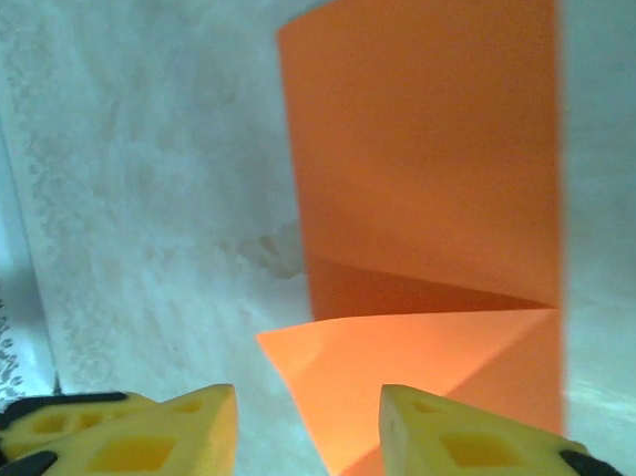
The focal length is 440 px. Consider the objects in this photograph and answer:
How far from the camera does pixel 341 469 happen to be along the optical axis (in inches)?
7.84

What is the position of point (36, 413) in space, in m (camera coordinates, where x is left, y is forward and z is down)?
(0.094, 0.141, 0.059)

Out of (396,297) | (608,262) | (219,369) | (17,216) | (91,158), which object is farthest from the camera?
(17,216)

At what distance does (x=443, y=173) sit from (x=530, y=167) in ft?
0.08

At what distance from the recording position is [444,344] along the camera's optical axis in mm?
149

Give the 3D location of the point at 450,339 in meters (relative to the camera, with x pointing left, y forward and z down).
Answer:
(-0.044, 0.147, 0.034)

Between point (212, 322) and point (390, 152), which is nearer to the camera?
point (390, 152)

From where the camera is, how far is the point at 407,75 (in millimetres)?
138

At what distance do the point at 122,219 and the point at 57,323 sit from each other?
0.32 m

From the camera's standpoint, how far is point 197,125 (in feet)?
0.74

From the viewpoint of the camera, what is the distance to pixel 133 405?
0.15 m

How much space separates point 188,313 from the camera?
0.28 m

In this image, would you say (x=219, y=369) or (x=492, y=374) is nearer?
(x=492, y=374)

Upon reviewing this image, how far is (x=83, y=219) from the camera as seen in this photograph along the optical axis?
1.255ft

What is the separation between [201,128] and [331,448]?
0.558 feet

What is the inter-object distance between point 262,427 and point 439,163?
0.18 metres

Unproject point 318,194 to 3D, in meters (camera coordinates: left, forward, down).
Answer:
(0.000, 0.176, -0.018)

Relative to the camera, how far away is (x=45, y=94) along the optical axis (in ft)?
1.27

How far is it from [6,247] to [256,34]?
0.58 meters

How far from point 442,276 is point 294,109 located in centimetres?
8.8

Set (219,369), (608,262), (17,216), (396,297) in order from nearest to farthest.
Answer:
1. (608,262)
2. (396,297)
3. (219,369)
4. (17,216)

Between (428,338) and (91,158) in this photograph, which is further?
(91,158)

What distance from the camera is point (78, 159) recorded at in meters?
0.36
